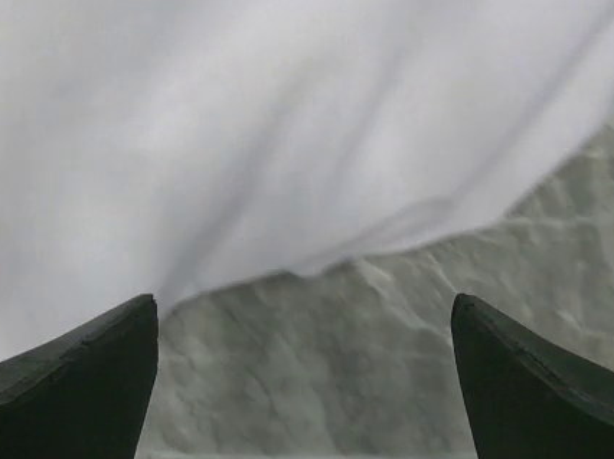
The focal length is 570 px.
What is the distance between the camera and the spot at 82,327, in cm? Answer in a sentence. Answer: The spot at 82,327 has a depth from the camera of 11.8 centimetres.
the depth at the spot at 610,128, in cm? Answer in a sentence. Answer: From the lens, the spot at 610,128 is about 18.7 centimetres away.
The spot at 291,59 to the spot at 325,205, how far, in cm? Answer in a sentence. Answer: Measured point to point, the spot at 291,59 and the spot at 325,205 are 4.0 centimetres apart.
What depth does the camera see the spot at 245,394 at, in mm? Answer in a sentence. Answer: Relative to the camera, the spot at 245,394 sits at a depth of 200 millimetres.
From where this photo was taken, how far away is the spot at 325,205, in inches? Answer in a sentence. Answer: The spot at 325,205 appears at a camera distance of 6.3 inches.
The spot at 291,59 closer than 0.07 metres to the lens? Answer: no
